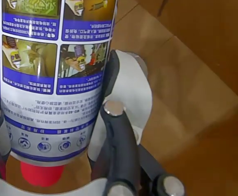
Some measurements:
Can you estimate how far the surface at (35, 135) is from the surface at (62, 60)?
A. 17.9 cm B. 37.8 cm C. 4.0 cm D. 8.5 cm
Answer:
C
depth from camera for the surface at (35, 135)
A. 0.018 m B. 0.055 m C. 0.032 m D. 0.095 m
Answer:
D
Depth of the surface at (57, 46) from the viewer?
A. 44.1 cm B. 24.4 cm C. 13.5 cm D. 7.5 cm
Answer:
D
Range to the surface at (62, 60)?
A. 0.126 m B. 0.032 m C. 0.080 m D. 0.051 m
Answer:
C
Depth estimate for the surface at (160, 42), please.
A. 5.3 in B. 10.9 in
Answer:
B
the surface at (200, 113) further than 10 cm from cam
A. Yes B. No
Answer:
A
